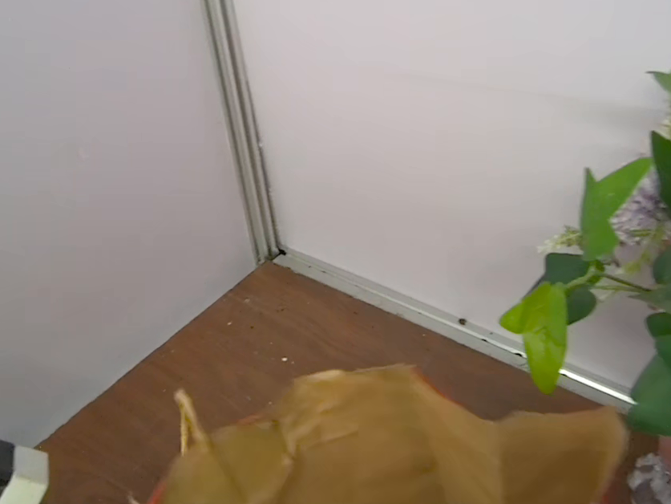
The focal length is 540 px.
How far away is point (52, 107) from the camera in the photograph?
0.552 metres

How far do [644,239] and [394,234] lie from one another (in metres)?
0.350

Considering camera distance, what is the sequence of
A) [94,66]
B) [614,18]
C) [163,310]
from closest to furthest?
[614,18]
[94,66]
[163,310]

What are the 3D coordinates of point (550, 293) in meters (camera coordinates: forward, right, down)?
(0.338, 0.129, 0.022)

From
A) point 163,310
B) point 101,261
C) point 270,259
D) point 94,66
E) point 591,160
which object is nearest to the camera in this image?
point 591,160

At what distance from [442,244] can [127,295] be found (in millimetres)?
409

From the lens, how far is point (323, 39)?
61.4cm

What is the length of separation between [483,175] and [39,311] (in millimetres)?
520

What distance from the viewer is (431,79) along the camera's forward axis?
0.558 meters

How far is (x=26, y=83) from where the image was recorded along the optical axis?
524 mm

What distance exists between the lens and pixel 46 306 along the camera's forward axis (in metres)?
0.615

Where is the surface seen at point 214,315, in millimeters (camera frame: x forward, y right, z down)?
(762, -173, 83)

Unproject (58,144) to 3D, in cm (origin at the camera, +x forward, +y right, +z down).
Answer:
(56.7, -30.6, -11.1)

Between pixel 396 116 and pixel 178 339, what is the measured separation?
39.6cm

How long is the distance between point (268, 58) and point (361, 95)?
0.143 m

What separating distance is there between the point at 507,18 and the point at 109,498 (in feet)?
1.891

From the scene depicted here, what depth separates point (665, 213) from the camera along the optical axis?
367 millimetres

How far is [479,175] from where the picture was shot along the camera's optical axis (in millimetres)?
580

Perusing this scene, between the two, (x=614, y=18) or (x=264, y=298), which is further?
(x=264, y=298)

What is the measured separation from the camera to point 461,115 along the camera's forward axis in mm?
559

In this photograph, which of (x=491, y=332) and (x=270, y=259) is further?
(x=270, y=259)

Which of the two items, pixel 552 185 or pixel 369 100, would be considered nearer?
pixel 552 185

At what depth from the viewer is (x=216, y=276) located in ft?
2.659
